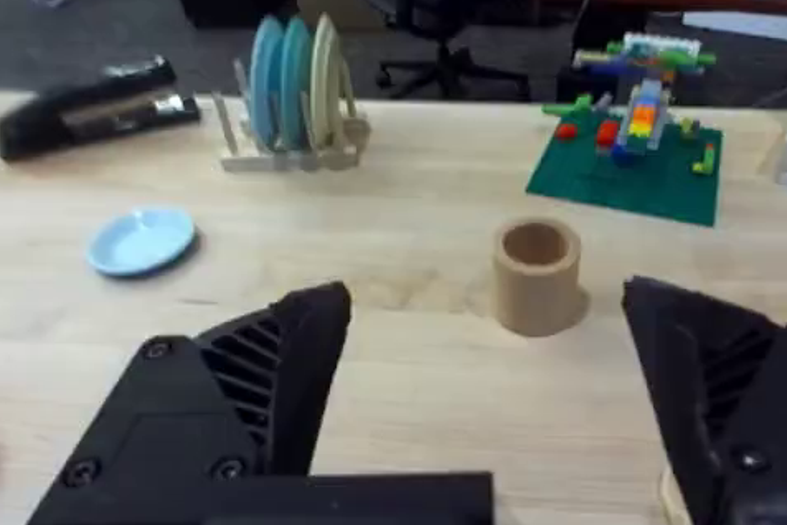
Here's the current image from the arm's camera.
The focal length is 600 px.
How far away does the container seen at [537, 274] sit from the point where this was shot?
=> 14.6 inches.
